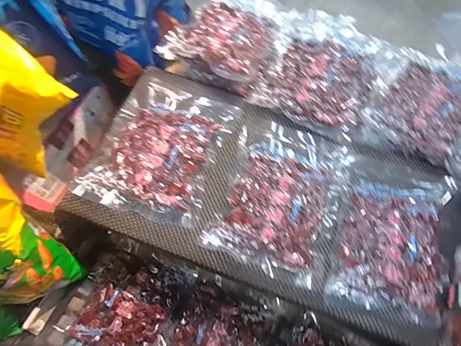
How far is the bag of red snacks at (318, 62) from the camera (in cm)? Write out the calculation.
Opposite edges: (275, 41), (374, 81)
True span ~ 19.6 cm
Span in pixels = sqrt((374 - 275)**2 + (81 - 41)**2) = 107 px
Focal length ~ 310 px
Depth = focal length * true span / span in pixels = 310 * 19.6 / 107 = 56.8 cm
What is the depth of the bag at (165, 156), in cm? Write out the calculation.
Opposite edges: (174, 76), (113, 208)
True span ~ 24.4 cm
Span in pixels = sqrt((174 - 113)**2 + (208 - 76)**2) = 145 px
Depth = focal length * true span / span in pixels = 310 * 24.4 / 145 = 52.2 cm
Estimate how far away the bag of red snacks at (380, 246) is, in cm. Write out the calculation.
Opposite edges: (404, 189), (381, 313)
True span ~ 19.3 cm
Span in pixels = sqrt((404 - 381)**2 + (313 - 189)**2) = 126 px
Depth = focal length * true span / span in pixels = 310 * 19.3 / 126 = 47.5 cm
